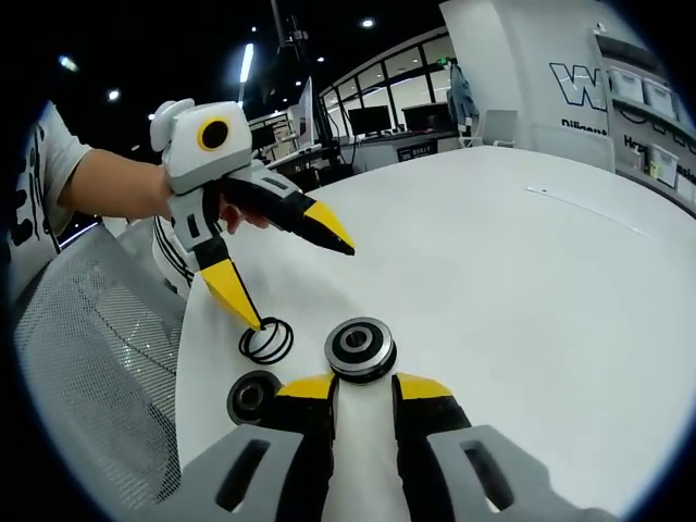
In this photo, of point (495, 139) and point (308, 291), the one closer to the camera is point (308, 291).
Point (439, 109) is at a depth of 2.28 meters.
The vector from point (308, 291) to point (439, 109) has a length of 3.08 meters.
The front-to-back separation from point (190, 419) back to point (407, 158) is 1.89 meters.
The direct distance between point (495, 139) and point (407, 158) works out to 0.95 meters.
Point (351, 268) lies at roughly 0.24 meters from the camera.
